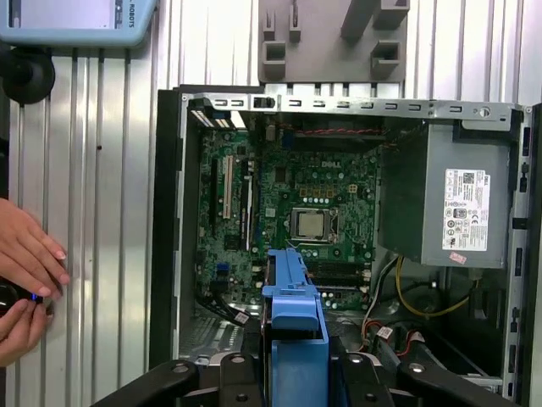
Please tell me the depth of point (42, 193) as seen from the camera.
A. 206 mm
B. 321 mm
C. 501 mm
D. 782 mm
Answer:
C
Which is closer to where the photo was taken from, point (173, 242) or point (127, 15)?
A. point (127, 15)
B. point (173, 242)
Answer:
B
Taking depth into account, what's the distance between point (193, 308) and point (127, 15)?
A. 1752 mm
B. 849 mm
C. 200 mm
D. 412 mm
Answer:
D
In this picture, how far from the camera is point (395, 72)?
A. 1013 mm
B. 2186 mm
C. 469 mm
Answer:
C
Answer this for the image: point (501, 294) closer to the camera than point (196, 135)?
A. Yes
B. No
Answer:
A
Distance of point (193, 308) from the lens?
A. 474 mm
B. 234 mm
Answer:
A
